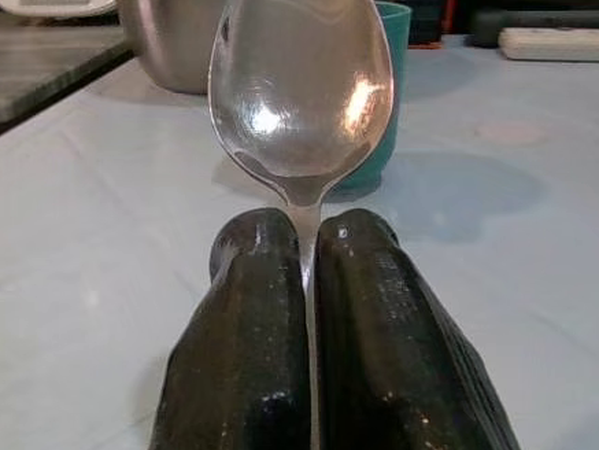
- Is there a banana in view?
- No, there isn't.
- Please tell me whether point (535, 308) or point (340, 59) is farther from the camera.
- Point (535, 308) is the more distant one.
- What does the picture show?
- Two dark gripper fingers hold a shiny metal spoon upright above a pale surface, with a teal cup-like object and a metallic container behind it.
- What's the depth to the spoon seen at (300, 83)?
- About 12.2 cm.
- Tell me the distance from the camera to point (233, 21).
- Approximately 12.5 cm.
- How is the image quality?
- Slightly soft and grainy, with bright reflections.
